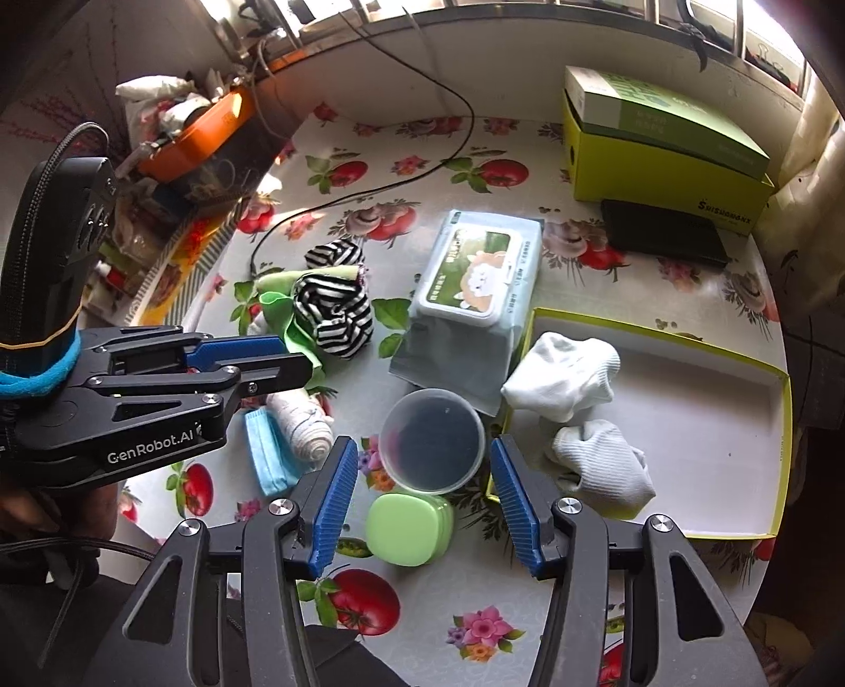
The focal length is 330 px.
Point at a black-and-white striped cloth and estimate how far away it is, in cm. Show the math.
Pixel: (336, 308)
Opposite edges: (325, 274), (345, 358)
Size in pixels = √((345 − 325)² + (358 − 274)²) = 86 px
Physical size ≈ 8.1 cm
Depth = focal length × physical size / size in pixels = 330 × 8.1 / 86 = 31.1 cm
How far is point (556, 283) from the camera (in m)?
0.290
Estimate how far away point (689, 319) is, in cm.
23.8
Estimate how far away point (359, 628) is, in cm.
21.1
